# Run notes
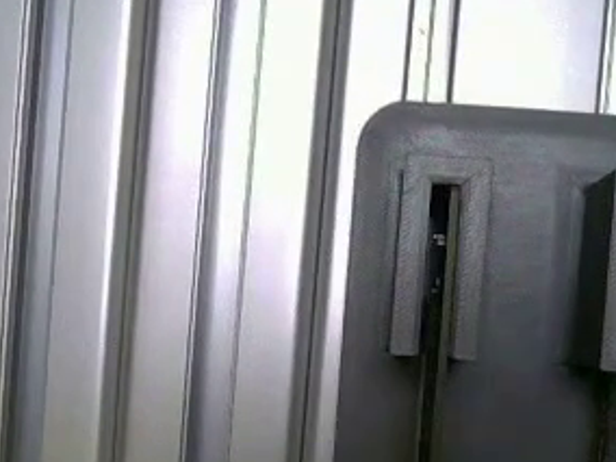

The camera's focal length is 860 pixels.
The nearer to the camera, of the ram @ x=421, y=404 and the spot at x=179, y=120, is the ram @ x=421, y=404.
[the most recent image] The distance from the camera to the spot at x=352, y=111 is 18.1 cm.
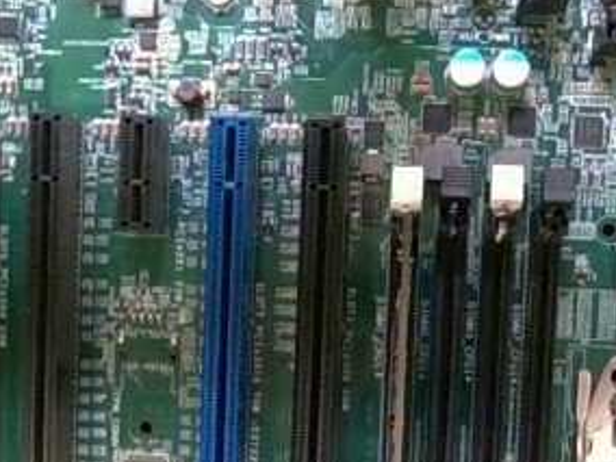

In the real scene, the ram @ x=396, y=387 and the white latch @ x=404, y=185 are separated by 4.5 cm, point to point.
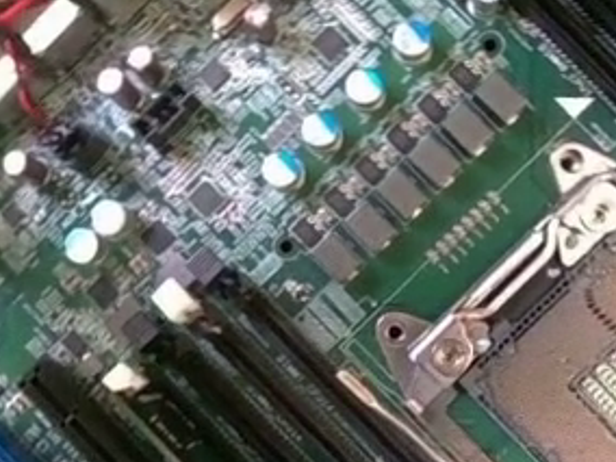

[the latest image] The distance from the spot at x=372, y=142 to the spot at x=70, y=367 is 9.0 cm.
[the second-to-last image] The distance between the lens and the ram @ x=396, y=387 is 18.5 cm.
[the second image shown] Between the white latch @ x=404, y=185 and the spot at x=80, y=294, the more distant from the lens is the spot at x=80, y=294.
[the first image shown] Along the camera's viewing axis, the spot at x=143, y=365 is 18.0 cm out.
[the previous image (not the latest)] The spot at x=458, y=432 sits 18.4 cm from the camera.
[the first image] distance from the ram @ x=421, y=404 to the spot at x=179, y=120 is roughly 7.8 cm
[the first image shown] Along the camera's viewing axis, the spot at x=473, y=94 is 17.9 cm out.
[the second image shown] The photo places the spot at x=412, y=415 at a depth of 18.6 cm.
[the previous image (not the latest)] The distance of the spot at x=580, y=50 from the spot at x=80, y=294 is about 12.5 cm.
